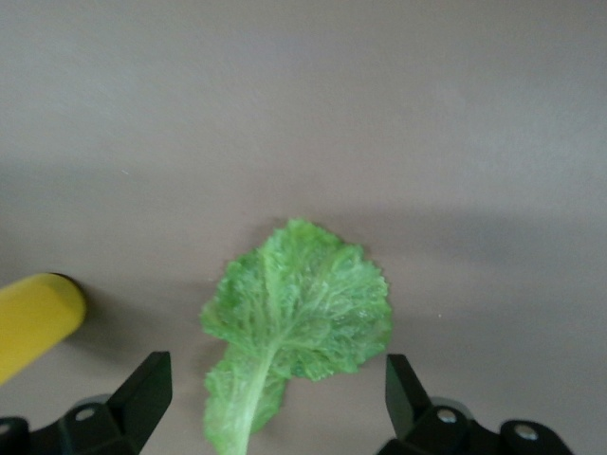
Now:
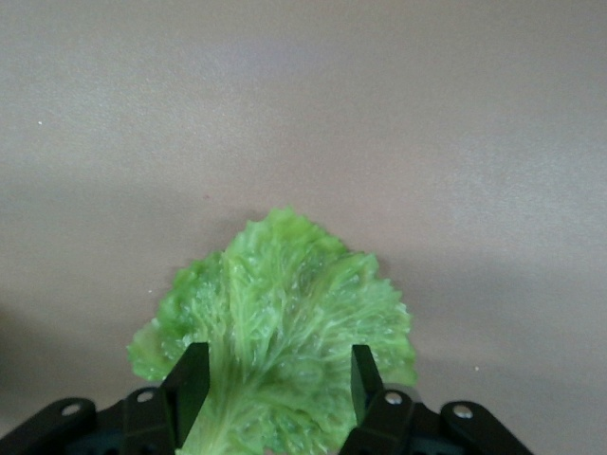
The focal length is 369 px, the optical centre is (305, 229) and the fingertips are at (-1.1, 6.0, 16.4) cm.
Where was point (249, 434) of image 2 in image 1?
[282, 367]
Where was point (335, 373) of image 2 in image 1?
[337, 325]
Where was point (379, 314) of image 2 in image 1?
[366, 284]
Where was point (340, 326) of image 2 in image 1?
[339, 294]
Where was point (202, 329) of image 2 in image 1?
[247, 301]
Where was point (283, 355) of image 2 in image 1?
[303, 316]
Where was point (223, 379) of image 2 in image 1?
[263, 333]
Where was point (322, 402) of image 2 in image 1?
[330, 344]
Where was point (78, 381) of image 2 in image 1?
[165, 338]
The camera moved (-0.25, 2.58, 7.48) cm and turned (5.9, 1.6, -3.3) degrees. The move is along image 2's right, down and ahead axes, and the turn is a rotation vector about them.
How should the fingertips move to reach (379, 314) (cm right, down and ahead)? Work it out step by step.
In image 1: (366, 284)
Lens distortion: small
With the camera's turn undone = (366, 284) rotated by (-5.9, -1.6, 3.3) degrees = (352, 326)
Parallax in x = 352 - 379 = -27 px
Pixels from centre = 352 - 305 = 47 px
Depth = (focal length * move right - pixels from centre * move ahead) / parallax = (369 * (-0.25) - 47 * 7.48) / (-27) = (-92.25 - 351.56) / (-27) = -443.81 / (-27) = 16.4 cm
Right of the camera = (x - centre x) * depth / focal length = (379 - 305) * 16.4 / 369 = 3.3 cm
Down from the camera = (y - centre y) * depth / focal length = (314 - 229) * 16.4 / 369 = 3.8 cm
Offset = (right, down, depth) - fingertips = (3.3, 3.8, 16.4) - (-1.1, 6.0, 16.4) = (4.4, -2.2, 0.0) cm
If I closed now, would that point be between the fingertips? no
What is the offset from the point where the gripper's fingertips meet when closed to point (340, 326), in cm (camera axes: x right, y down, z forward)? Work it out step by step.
In image 1: (339, 294)
Lens distortion: small, but the point shifts too little to triangulate reliably
Estimated depth: about 16.2 cm
Right of the camera = (x - centre x) * depth / focal length = (340 - 305) * 16.2 / 369 = 1.5 cm
Down from the camera = (y - centre y) * depth / focal length = (326 - 229) * 16.2 / 369 = 4.3 cm
Offset = (right, down, depth) - fingertips = (1.5, 4.3, 16.2) - (-1.1, 6.0, 16.4) = (2.6, -1.7, -0.2) cm
If I closed now, would that point be between the fingertips? maybe
